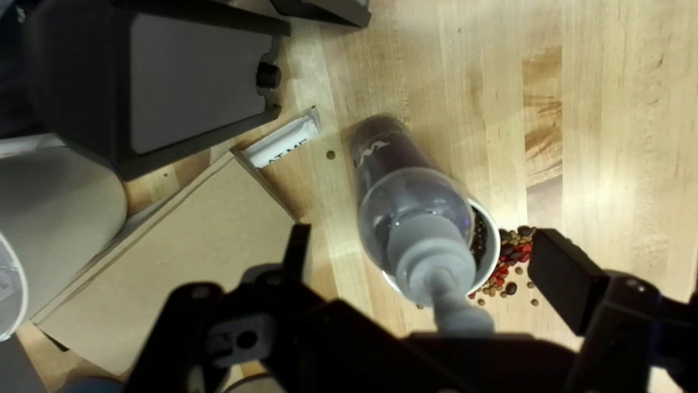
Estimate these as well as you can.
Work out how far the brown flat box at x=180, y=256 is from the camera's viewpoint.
It's about 30.2 cm away.
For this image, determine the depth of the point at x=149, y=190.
Roughly 31.6 cm from the viewpoint.
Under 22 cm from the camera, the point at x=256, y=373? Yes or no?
no
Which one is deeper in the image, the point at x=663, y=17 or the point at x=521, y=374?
That would be the point at x=663, y=17.
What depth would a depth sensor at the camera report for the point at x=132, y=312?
32.3 cm, roughly.
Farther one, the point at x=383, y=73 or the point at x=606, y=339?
Farther: the point at x=383, y=73
